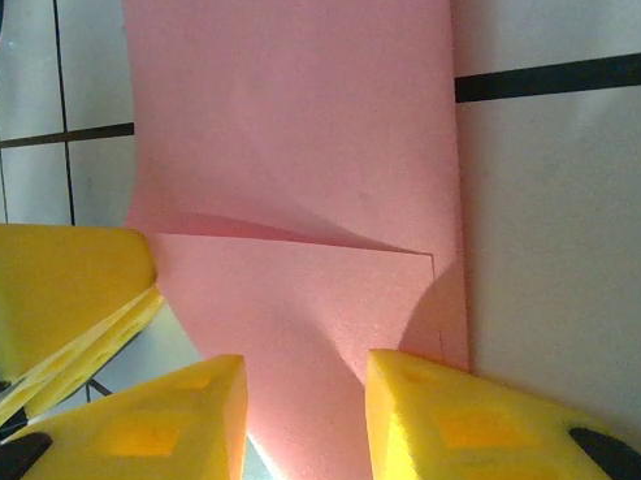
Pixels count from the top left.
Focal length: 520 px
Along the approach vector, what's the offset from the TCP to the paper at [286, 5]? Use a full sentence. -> Along where the gripper points, the separation between its tips and the paper at [286, 5] is 0.043 meters.
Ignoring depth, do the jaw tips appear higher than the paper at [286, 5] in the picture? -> No.
